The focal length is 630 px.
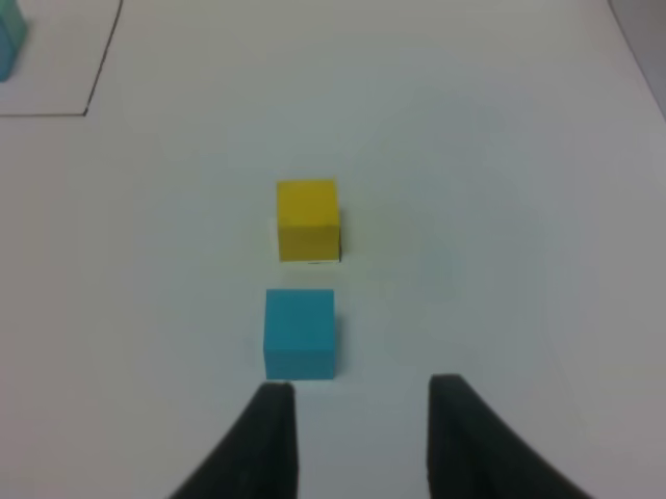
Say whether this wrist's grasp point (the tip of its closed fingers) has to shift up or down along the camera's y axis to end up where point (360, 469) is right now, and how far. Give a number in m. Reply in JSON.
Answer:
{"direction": "down", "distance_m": 0.090}

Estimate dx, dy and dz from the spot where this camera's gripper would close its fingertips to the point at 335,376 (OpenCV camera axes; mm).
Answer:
(-2, 47, 262)

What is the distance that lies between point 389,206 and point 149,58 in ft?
0.843

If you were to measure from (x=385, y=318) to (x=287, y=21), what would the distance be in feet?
1.078

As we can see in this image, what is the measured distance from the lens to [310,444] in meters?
0.356

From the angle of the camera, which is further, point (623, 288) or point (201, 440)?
point (623, 288)

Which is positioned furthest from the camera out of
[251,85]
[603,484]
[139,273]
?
[251,85]

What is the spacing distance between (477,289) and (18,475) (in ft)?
0.957

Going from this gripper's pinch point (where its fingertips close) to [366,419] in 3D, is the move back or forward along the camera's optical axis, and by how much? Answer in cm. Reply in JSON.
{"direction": "forward", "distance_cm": 24.7}

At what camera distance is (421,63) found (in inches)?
22.32

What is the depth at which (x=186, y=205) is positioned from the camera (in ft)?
1.500

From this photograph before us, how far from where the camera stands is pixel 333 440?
358 mm

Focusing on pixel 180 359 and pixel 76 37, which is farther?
pixel 76 37

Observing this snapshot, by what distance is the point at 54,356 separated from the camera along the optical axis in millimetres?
382

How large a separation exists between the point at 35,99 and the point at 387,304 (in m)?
0.333

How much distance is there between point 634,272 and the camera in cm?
43.8

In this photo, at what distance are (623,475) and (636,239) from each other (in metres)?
0.176

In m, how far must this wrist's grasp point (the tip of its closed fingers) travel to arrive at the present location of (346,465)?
0.246

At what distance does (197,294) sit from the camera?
0.413 meters

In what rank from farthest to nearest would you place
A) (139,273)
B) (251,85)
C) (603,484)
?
(251,85), (139,273), (603,484)

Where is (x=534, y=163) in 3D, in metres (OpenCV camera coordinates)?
(0.155, -0.068, 0.498)

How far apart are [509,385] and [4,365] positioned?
0.300 m

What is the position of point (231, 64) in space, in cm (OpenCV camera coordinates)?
(-9.0, -16.1, 55.4)

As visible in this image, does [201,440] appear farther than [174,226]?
No

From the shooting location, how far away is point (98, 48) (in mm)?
559

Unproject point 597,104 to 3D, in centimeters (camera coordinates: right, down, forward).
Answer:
(22.3, -12.4, 54.3)

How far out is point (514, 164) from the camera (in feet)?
1.631
